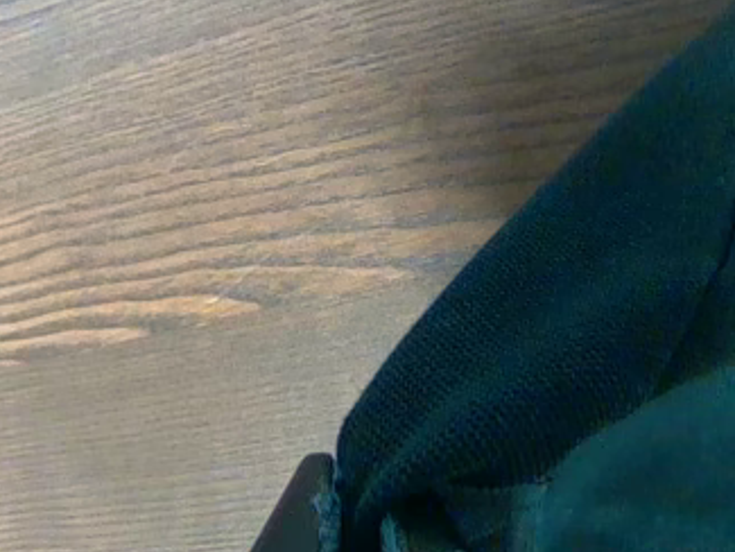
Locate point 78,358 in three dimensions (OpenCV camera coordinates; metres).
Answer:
(-0.145, 0.041, 0.369)

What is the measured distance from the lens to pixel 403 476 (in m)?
0.085

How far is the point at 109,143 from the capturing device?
0.379 meters

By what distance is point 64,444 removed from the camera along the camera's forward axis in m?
0.365

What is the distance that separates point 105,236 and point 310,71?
0.134 meters

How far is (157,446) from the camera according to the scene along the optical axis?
1.151 feet

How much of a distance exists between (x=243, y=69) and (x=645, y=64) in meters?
0.189

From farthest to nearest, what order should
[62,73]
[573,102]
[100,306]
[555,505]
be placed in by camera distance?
[62,73]
[100,306]
[573,102]
[555,505]

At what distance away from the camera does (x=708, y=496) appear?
0.907ft

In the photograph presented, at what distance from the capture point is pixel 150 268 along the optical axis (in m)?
0.363

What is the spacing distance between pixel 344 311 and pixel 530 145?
10.9 centimetres

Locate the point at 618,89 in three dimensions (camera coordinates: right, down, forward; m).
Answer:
(0.107, -0.079, 0.308)

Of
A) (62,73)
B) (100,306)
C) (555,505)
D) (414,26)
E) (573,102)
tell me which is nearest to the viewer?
(555,505)

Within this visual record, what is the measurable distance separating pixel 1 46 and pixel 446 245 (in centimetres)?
28.5

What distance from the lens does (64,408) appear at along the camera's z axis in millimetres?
368

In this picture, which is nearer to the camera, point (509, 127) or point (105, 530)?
point (509, 127)

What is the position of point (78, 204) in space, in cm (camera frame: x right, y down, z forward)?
(-15.1, -3.7, 38.0)

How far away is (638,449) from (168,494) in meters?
0.208

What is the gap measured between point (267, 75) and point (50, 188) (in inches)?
5.26

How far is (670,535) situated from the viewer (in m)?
0.278

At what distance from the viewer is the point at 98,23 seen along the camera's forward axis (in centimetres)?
39.1

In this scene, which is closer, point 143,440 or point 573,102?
point 573,102

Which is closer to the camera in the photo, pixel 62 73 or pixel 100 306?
pixel 100 306
